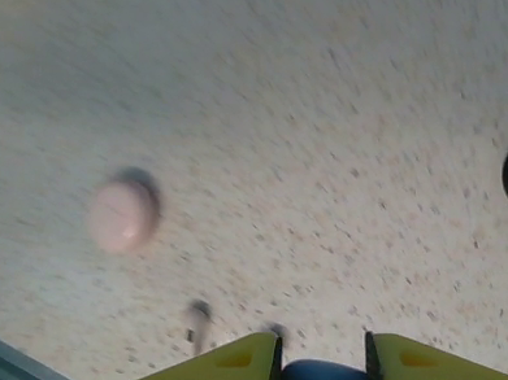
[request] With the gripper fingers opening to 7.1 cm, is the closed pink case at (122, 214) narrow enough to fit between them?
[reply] Yes
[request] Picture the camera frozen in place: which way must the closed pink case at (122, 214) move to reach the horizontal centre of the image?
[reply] Right
